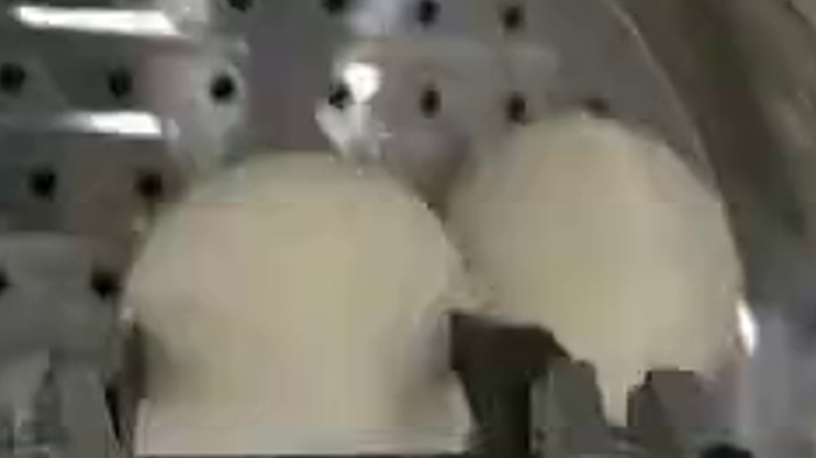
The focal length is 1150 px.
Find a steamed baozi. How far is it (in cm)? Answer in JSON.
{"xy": [299, 295], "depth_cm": 20.0}
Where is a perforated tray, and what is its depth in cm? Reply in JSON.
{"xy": [5, 169], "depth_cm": 25.2}
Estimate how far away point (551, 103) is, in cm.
29.4
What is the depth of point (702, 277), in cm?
25.2
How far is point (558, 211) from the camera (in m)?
0.250
